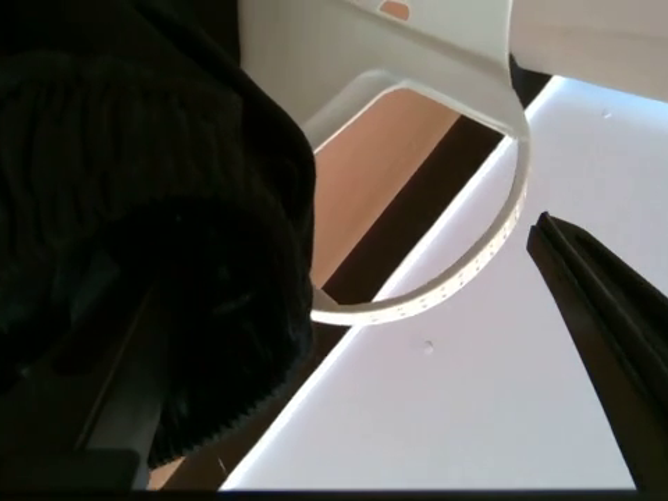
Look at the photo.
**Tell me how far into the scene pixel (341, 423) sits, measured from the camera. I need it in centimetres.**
That's 65.5 centimetres.

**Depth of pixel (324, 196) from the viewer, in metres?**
Around 0.660 metres.

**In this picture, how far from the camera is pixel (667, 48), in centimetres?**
About 52.1 centimetres from the camera.

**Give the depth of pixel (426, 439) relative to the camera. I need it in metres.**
Around 0.581 metres.

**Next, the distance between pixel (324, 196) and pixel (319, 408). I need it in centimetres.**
~31.6 centimetres

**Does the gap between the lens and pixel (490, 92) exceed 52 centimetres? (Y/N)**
N

